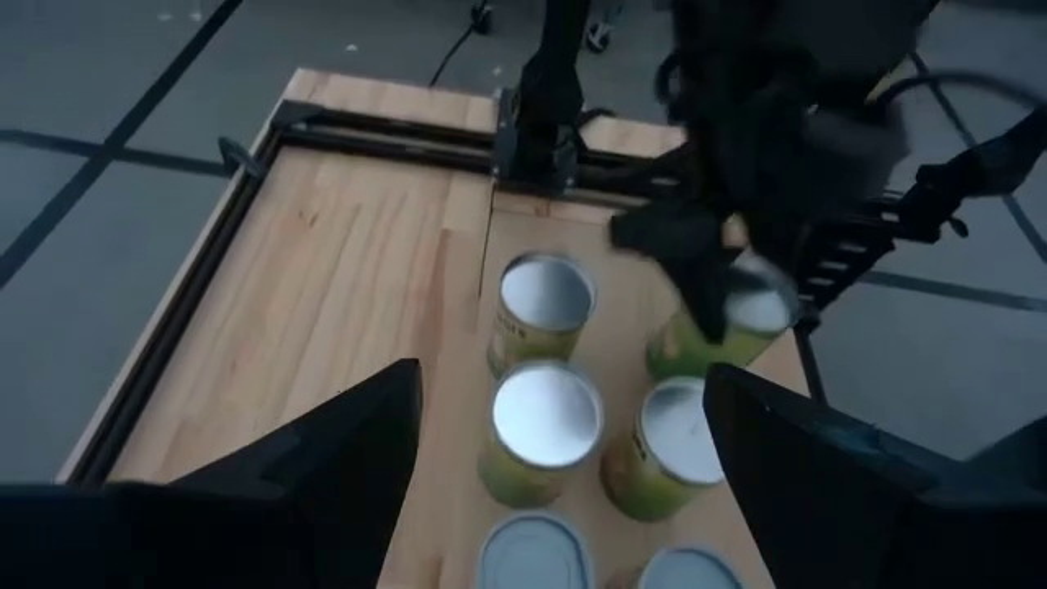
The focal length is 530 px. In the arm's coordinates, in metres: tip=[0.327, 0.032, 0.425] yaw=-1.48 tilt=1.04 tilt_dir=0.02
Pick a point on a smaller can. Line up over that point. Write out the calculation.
Smaller can: pixel (660, 463)
Spot straight below the gripper: below the picture
Offset right in the picture ≈ 0.092 m
Offset up in the picture ≈ 0.068 m
Picture right, in the arm's axes = (cos(yaw), sin(yaw)) = (cos(-1.48), sin(-1.48)) = (0.091, -0.996)
Picture up, in the arm's axes = (-sin(yaw), cos(yaw)) = (0.996, 0.091)
Move = offset right × picture right + offset up × picture up = 0.092 × (0.091, -0.996) + 0.068 × (0.996, 0.091) = (0.076, -0.085) m
New position = tip + move = (0.327, 0.032) + (0.076, -0.085) = (0.403, -0.053) m
Length of the move = √(0.076² + (-0.085)²) = 0.114 m
Already lined up (within 0.02 m)? 0.114 ≥ 0.02, so no
